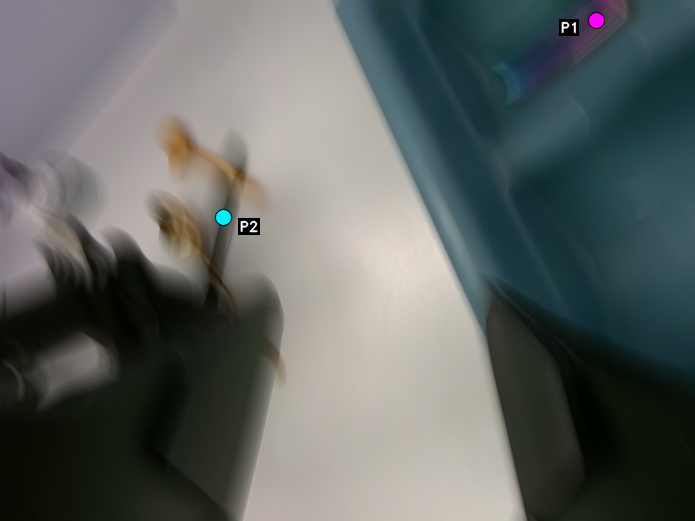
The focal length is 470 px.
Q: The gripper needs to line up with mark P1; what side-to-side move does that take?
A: Right by 117 millimeters
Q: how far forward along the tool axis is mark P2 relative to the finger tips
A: 216 millimeters
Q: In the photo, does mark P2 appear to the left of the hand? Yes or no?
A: Yes
